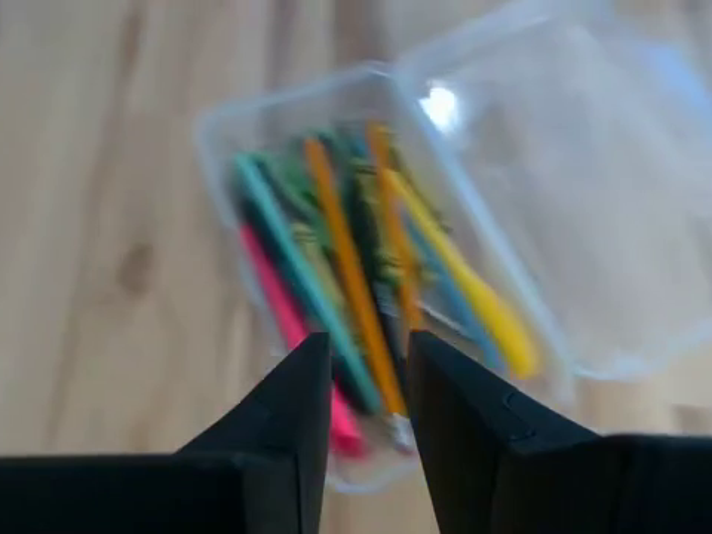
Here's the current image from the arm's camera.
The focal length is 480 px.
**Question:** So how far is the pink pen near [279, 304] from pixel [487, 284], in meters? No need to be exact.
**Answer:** Around 0.11 meters, point to point.

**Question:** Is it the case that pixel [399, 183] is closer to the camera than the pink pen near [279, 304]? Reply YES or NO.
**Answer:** NO

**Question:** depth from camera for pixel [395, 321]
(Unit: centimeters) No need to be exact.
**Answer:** 25 centimeters.

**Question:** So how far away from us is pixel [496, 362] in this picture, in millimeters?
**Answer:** Its depth is about 249 millimeters.

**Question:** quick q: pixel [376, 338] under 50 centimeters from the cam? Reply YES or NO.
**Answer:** YES

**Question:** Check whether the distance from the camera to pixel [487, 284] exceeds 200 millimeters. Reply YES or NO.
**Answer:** YES

